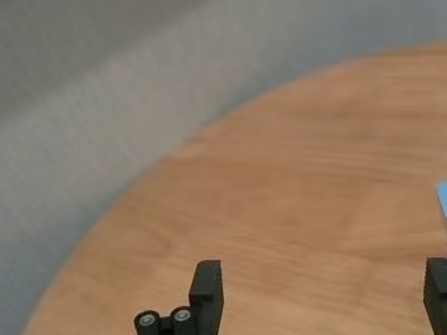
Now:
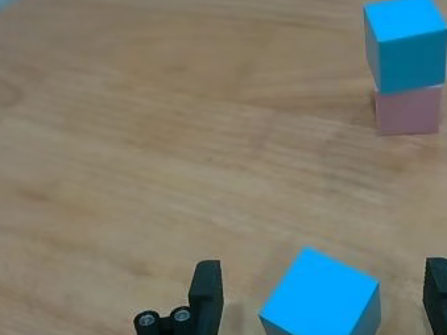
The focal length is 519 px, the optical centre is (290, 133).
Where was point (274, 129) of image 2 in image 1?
[371, 278]
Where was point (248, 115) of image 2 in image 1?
[349, 265]
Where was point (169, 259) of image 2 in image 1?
out of view
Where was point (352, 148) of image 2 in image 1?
hidden
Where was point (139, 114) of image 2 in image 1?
[263, 263]
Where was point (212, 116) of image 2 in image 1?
[321, 266]
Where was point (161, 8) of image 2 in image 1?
[275, 167]
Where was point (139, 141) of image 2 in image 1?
[264, 288]
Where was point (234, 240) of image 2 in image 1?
out of view
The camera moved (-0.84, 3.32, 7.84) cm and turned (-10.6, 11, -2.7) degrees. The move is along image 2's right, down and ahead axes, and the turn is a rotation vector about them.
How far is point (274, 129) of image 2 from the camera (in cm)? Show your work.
Same point in image 1: (371, 278)
Lens distortion: small
With the camera's turn undone = (371, 278) rotated by (10.6, -11, 2.7) degrees = (265, 178)
Shift in y = 178 - 129 = 49 px
Pixels from centre = 178 - 133 = 45 px
Depth = (focal length * move down - pixels from centre * move ahead) / shift = (519 * 3.32 - 45 * 7.84) / 49 = (1723.08 - 352.8) / 49 = 1370.28 / 49 = 28.0 cm
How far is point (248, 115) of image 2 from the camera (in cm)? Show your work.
Same point in image 1: (349, 265)
Lens distortion: small
With the camera's turn undone = (349, 265) rotated by (10.6, -11, 2.7) degrees = (245, 166)
Shift in y = 166 - 115 = 51 px
Pixels from centre = 166 - 133 = 33 px
Depth = (focal length * move down - pixels from centre * move ahead) / shift = (519 * 3.32 - 33 * 7.84) / 51 = (1723.08 - 258.72) / 51 = 1464.36 / 51 = 28.7 cm
